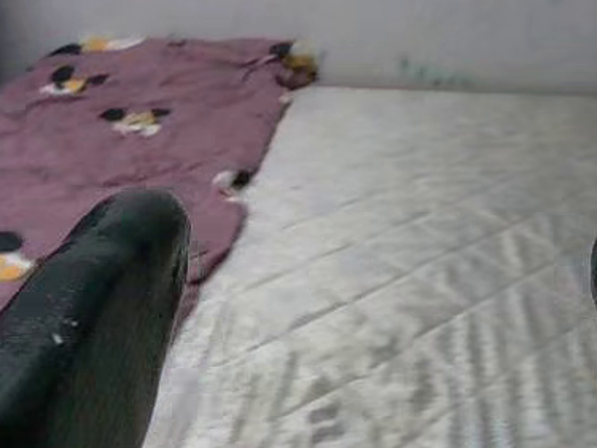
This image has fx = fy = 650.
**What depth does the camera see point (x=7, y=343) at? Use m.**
0.065 m

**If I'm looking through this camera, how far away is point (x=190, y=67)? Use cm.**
132.8 cm

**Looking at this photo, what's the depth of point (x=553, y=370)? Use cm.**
63.0 cm

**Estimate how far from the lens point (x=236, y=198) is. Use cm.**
92.1 cm

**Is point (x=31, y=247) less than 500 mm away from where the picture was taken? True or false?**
false

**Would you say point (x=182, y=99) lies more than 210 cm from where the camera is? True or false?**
false

